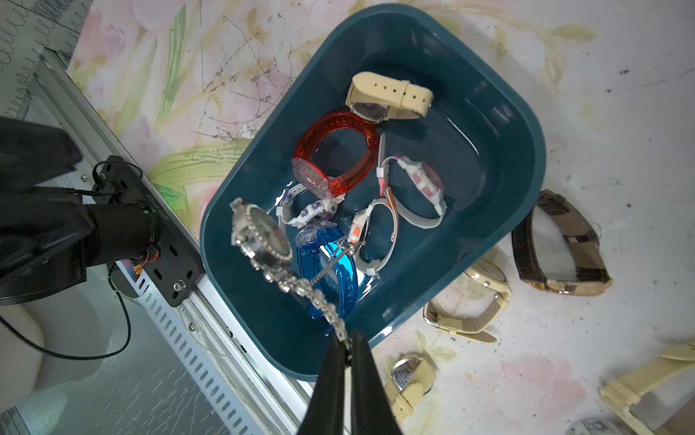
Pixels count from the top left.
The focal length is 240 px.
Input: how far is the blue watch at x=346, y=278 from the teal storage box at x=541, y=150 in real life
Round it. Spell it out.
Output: fifteen centimetres
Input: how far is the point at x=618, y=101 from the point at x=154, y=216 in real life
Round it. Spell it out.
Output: forty-five centimetres
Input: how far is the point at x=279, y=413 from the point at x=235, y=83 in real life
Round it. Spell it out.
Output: thirty-five centimetres
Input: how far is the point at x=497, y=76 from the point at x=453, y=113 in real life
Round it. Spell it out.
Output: six centimetres
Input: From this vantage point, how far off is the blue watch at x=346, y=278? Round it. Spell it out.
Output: twenty centimetres
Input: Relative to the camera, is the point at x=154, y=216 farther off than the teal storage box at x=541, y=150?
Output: yes
